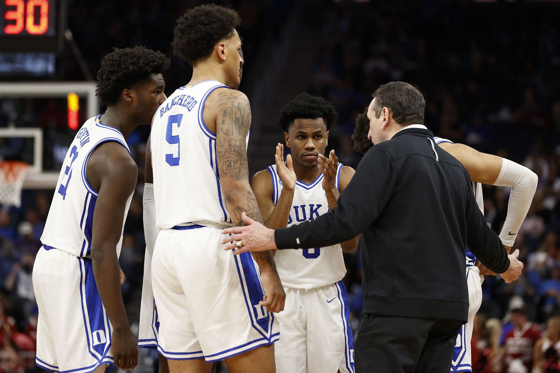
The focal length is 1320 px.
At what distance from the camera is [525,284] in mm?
21141

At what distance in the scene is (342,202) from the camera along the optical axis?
687 centimetres

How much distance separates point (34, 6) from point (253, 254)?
26.5ft

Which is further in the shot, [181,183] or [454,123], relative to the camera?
[454,123]

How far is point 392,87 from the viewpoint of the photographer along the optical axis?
7.56 meters

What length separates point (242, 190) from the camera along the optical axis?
672cm

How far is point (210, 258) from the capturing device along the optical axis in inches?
265

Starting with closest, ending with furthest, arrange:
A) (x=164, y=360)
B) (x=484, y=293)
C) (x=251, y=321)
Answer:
1. (x=251, y=321)
2. (x=164, y=360)
3. (x=484, y=293)

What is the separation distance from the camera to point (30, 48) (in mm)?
14195

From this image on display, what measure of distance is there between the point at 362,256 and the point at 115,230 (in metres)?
1.41

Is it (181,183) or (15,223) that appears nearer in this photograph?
(181,183)

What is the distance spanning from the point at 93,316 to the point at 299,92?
24.0 metres

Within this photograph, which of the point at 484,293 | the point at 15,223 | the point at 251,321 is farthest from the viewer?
the point at 15,223

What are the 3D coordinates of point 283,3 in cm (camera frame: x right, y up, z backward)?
(9, 505, -3637)

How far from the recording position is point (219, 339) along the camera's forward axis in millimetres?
6680

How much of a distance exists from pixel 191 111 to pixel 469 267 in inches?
113

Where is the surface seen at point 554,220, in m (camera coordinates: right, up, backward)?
(4.90, -0.61, -23.56)

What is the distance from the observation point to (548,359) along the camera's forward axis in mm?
17719

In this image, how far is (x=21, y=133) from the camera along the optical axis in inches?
666

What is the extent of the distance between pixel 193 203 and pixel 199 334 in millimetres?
684

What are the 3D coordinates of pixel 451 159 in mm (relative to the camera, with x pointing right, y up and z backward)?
(956, 150, -7352)

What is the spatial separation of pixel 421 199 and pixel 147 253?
268 cm

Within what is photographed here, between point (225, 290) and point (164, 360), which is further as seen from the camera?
point (164, 360)
